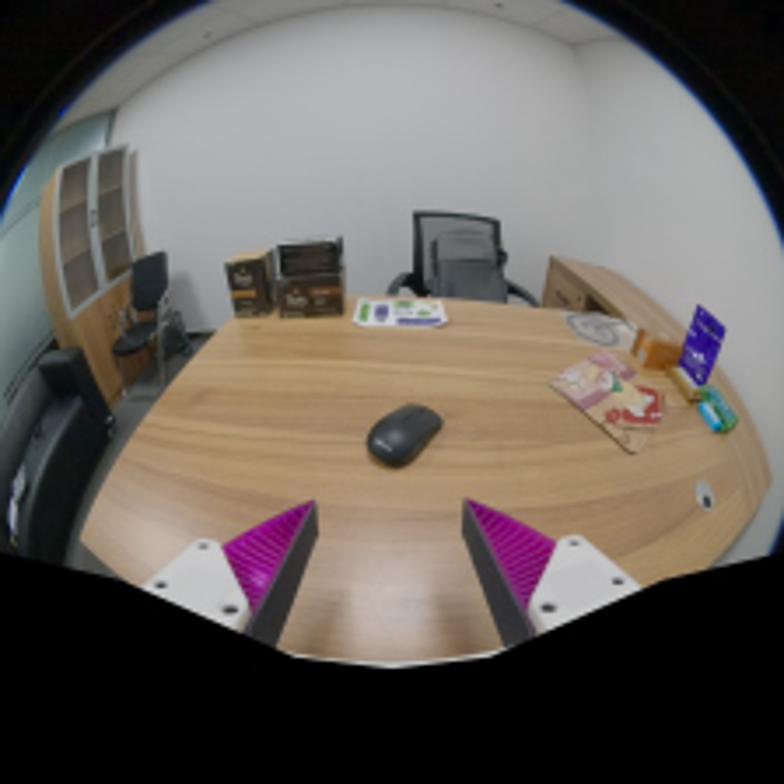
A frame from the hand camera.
Question: Wider than 0.023 metres? I mean the black mouse near (397, 439).
A: No
B: Yes
Answer: B

Question: What's the depth of the black mouse near (397, 439) in this frame?
A: 0.118 metres
B: 0.593 metres
C: 0.346 metres
D: 0.202 metres
Answer: C

